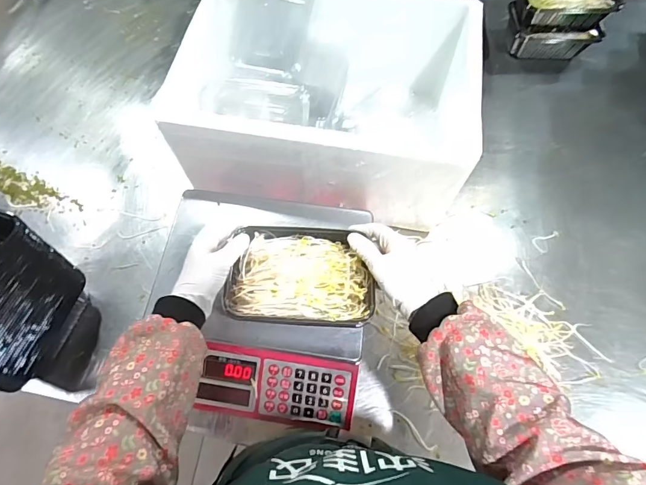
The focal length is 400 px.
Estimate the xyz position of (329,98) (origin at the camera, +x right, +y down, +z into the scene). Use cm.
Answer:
(1.0, -24.8, 67.4)

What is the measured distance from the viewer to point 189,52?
1.983ft

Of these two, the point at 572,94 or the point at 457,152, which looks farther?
the point at 572,94

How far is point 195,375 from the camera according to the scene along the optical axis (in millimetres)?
406

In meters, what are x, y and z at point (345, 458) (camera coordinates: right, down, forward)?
(0.020, 0.191, 0.361)

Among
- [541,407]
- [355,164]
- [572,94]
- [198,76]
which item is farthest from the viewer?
[572,94]

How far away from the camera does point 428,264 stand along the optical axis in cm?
67.8

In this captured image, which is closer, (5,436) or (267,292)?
(267,292)

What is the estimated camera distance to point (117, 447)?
0.334 metres

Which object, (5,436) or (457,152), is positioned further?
(5,436)

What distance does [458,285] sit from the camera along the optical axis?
67.2cm

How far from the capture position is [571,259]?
700mm

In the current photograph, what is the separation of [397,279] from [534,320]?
0.304 meters

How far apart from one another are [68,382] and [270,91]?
55.3 centimetres

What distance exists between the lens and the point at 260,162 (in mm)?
578

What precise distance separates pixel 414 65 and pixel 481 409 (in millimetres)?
567

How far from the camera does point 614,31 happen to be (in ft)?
2.925

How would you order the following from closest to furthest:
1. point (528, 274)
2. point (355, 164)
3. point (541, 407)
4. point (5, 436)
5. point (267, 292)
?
point (541, 407), point (267, 292), point (355, 164), point (528, 274), point (5, 436)

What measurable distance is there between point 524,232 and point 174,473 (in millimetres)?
639

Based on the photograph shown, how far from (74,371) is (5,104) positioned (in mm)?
625

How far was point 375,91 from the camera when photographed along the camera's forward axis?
738 millimetres

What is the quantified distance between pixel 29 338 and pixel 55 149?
428 mm

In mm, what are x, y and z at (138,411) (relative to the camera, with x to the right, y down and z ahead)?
(-162, 147, 343)
